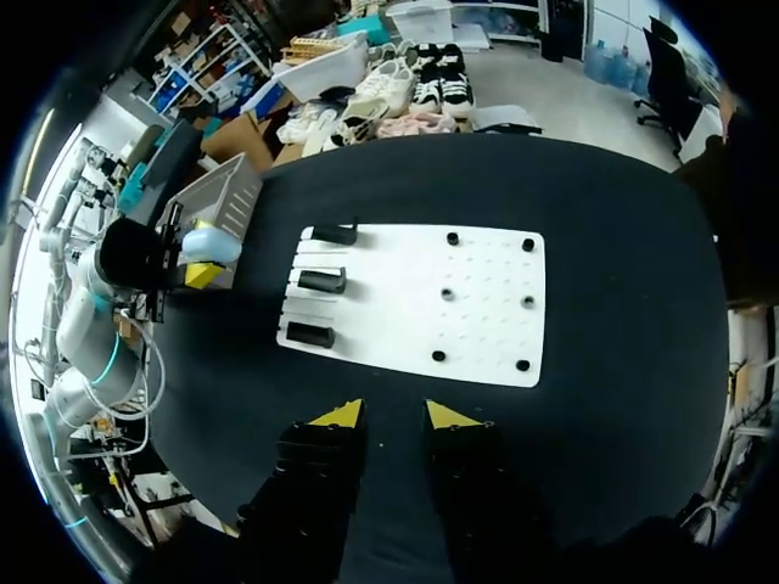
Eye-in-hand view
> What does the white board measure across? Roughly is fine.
I'd say 16 centimetres.
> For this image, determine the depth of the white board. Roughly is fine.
Looks like 26 centimetres.
